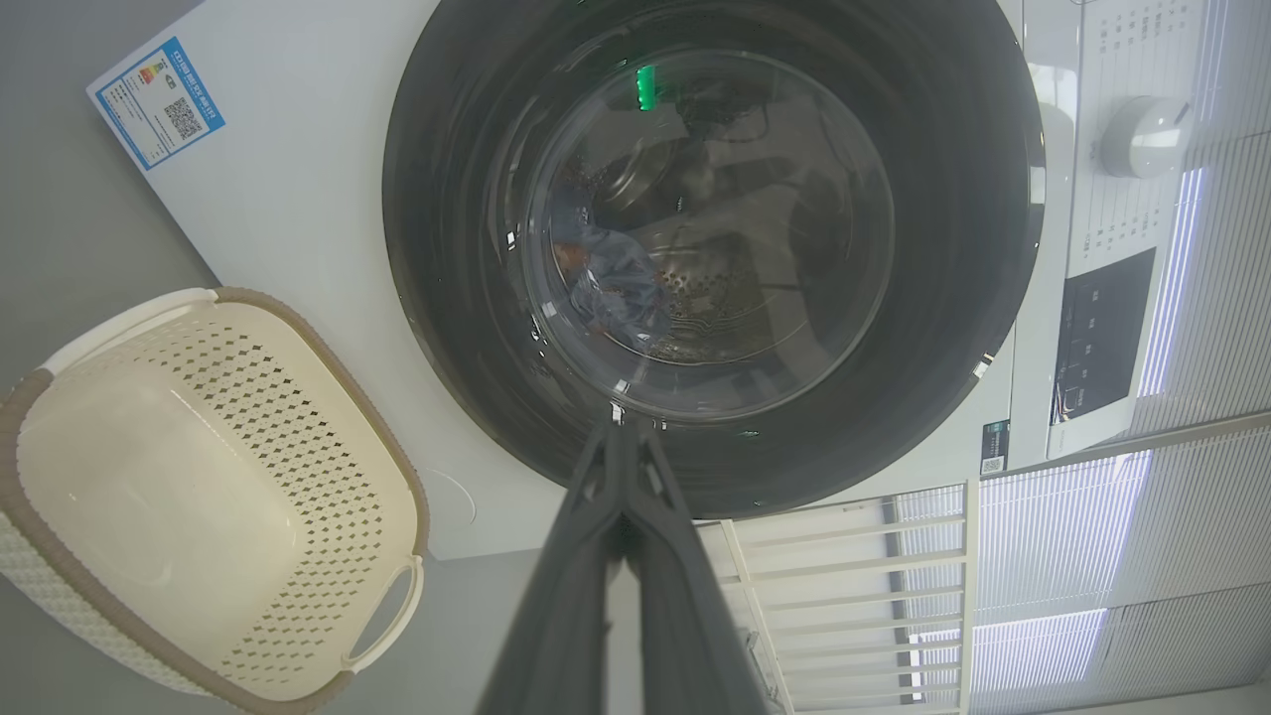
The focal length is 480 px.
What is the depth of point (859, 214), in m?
0.365
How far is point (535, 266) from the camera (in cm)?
42.5
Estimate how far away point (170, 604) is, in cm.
36.8
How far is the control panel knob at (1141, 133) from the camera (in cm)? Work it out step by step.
Actual span ~ 5.5 cm
Edge pixels: (1138, 178), (1145, 95)
Apparent span = sqrt((1145 - 1138)**2 + (178 - 95)**2) = 83 px
Distance = focal length * actual span / apparent span = 480 * 5.5 / 83 = 31.8 cm
